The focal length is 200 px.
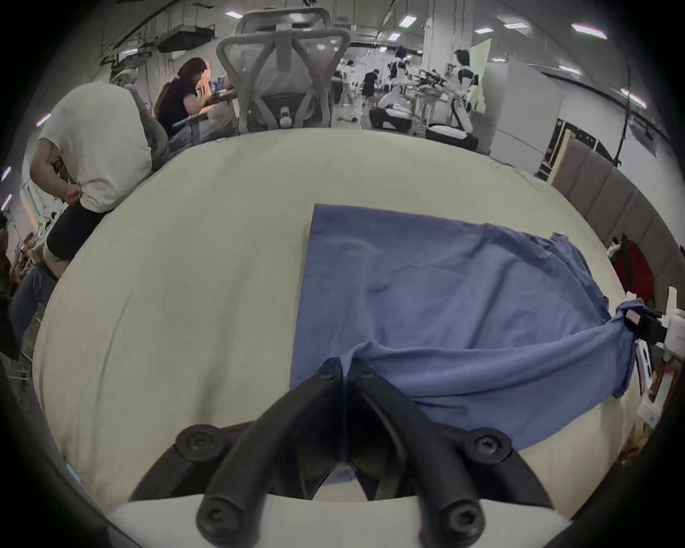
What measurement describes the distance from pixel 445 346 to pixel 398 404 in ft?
0.319

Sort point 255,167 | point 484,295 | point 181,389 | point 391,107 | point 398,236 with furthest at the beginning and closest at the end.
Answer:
point 391,107 → point 255,167 → point 398,236 → point 484,295 → point 181,389

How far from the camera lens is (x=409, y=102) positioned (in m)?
2.501

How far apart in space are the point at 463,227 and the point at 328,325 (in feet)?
0.771

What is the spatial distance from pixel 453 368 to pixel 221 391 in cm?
18.6

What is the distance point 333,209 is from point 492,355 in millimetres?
233

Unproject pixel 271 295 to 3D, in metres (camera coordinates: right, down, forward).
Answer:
(-0.070, 0.021, 0.190)

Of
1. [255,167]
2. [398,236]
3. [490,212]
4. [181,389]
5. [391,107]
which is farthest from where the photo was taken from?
[391,107]

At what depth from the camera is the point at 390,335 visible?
0.152 m

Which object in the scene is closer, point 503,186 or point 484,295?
point 484,295

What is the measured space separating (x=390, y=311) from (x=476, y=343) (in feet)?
0.288

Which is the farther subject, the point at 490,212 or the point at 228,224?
the point at 490,212

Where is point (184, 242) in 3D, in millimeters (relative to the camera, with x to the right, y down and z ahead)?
(-234, -48, 239)

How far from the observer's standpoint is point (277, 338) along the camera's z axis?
0.163m

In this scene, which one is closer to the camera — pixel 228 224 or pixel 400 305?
pixel 400 305

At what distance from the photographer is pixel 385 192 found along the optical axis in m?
0.329

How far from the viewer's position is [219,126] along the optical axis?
3.231 feet

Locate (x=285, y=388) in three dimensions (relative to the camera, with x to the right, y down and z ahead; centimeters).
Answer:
(-4.5, 8.7, 13.7)

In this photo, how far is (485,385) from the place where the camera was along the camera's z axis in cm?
12.1

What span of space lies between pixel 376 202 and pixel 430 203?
9.9 centimetres

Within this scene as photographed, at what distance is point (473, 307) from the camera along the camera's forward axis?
17.8 centimetres

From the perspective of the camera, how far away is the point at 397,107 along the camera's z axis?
101.71 inches

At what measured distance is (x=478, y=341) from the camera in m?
0.155
